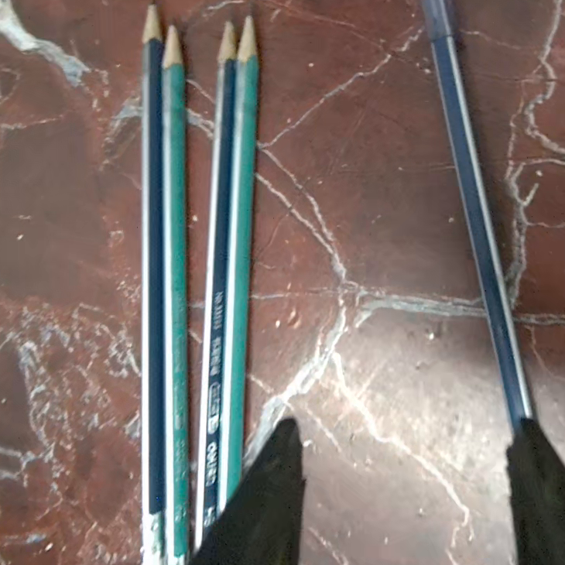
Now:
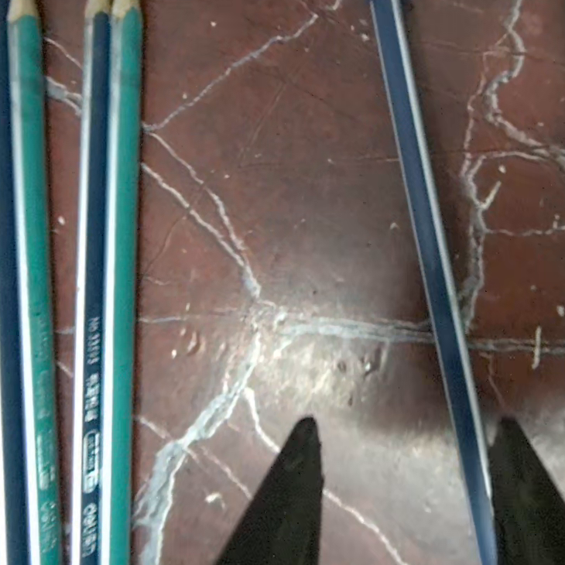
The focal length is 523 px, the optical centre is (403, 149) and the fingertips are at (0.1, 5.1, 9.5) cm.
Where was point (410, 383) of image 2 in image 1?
[466, 350]
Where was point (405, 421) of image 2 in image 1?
[464, 381]
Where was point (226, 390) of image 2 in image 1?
[318, 354]
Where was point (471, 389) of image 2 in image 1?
[517, 356]
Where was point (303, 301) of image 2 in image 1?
[379, 281]
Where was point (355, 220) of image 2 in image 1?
[420, 215]
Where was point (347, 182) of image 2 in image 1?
[414, 185]
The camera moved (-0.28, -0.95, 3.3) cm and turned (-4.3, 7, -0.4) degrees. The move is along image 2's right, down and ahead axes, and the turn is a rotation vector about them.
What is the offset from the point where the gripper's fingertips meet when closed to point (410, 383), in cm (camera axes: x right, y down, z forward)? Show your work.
Match in image 1: (466, 350)
Lens distortion: small
With the camera's turn undone = (466, 350) rotated by (4.3, -7, 0.4) degrees = (400, 305)
Disparity in y = 305 - 383 = -78 px
Pixels from centre = 305 - 149 = 156 px
Depth = (focal length * move down - pixels from centre * move ahead) / disparity = (523 * (-0.95) - 156 * 3.3) / (-78) = (-496.85 - 514.8) / (-78) = -1011.65 / (-78) = 13.0 cm
Right of the camera ≈ 0.2 cm
Down from the camera ≈ 5.4 cm
From the fingertips = (right, down, depth) - fingertips = (0.2, 5.4, 13.0) - (0.1, 5.1, 9.5) = (0.1, 0.3, 3.5) cm
Would the fingertips close on that exact spot? no
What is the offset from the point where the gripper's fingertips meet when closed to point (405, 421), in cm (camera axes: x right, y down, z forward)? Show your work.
Match in image 1: (464, 381)
Lens distortion: small
With the camera's turn undone = (464, 381) rotated by (4.3, -7, 0.4) degrees = (398, 334)
Disparity in y = 334 - 421 = -87 px
Pixels from centre = 334 - 149 = 185 px
Depth = (focal length * move down - pixels from centre * move ahead) / disparity = (523 * (-0.95) - 185 * 3.3) / (-87) = (-496.85 - 610.5) / (-87) = -1107.35 / (-87) = 12.7 cm
Right of the camera ≈ 0.1 cm
Down from the camera ≈ 6.2 cm
From the fingertips = (right, down, depth) - fingertips = (0.1, 6.2, 12.7) - (0.1, 5.1, 9.5) = (0.0, 1.1, 3.2) cm
Would the fingertips close on that exact spot? no
